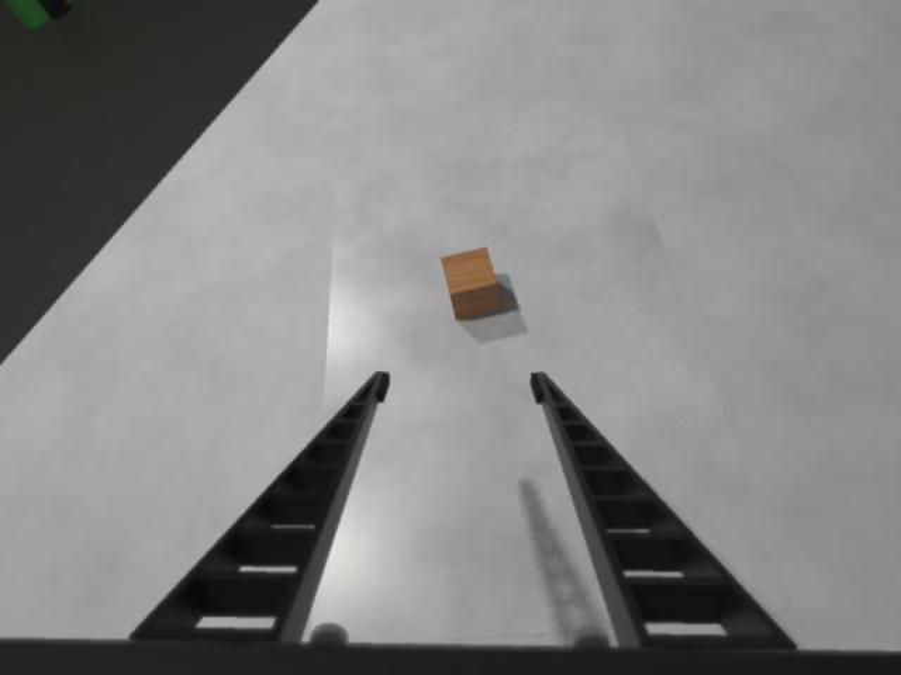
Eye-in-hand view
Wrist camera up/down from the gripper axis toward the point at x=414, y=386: Down.
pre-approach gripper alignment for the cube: 0.6 cm right, 0.5 cm up.
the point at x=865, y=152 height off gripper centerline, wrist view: 7.6 cm up.
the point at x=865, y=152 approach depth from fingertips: 19.9 cm.
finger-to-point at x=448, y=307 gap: 14.5 cm.
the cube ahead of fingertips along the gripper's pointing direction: 12.2 cm.
